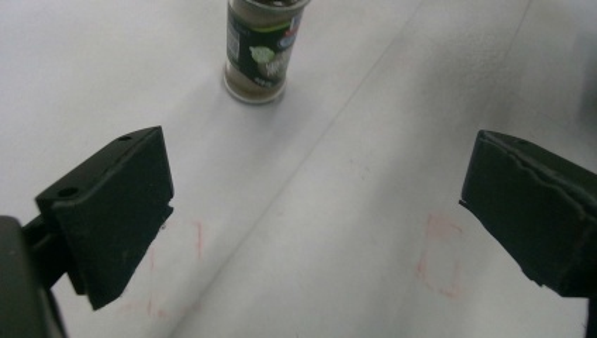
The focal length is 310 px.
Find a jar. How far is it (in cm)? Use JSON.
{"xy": [264, 20], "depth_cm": 13.8}
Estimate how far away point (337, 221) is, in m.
0.18
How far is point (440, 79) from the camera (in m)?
0.25
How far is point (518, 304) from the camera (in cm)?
18.3
